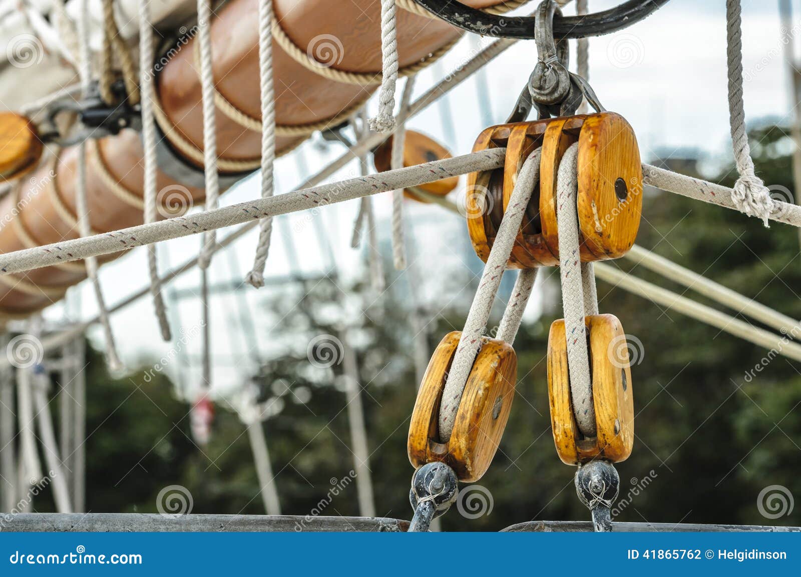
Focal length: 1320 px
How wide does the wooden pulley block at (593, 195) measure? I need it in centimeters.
14.8 centimeters
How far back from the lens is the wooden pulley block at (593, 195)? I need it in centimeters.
104.5 centimeters
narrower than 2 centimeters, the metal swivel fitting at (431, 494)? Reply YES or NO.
NO
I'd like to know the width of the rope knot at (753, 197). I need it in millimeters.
30 millimeters
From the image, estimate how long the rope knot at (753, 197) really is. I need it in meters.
0.047 meters
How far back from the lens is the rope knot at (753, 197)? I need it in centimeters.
109.7 centimeters
